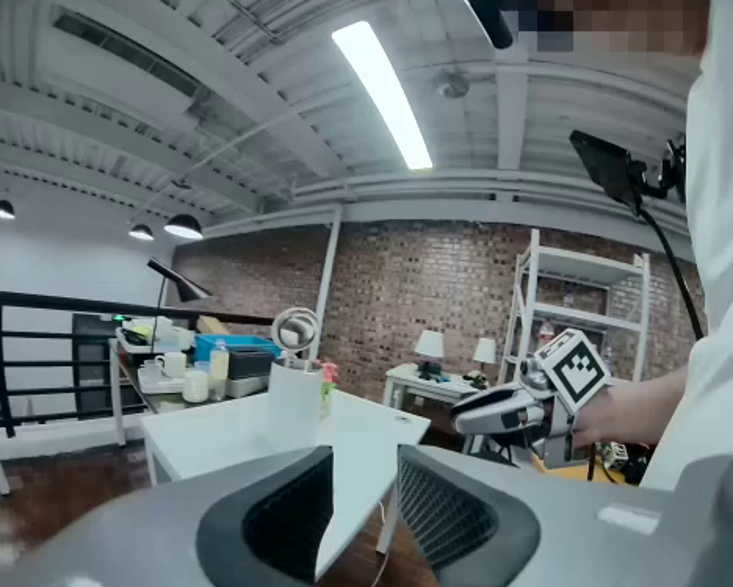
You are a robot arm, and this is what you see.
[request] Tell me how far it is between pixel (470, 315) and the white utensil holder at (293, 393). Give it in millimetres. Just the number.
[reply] 2210
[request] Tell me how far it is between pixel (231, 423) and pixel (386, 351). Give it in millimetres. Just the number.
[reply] 2181
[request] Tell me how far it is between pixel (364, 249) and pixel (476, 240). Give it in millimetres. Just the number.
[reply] 1330
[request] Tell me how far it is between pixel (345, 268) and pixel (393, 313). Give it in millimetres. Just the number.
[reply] 889
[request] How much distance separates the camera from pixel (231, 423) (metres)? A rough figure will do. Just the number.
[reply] 0.57
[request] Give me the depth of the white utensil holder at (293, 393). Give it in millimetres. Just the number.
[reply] 507
